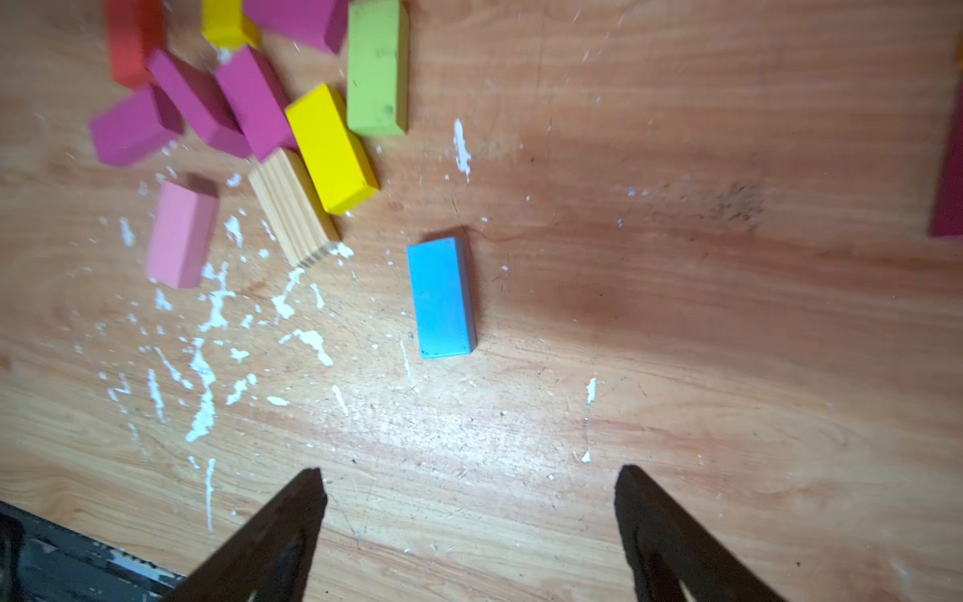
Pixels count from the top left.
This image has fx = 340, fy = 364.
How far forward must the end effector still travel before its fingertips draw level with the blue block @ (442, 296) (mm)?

97 millimetres

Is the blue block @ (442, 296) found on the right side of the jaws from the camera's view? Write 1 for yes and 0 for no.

0

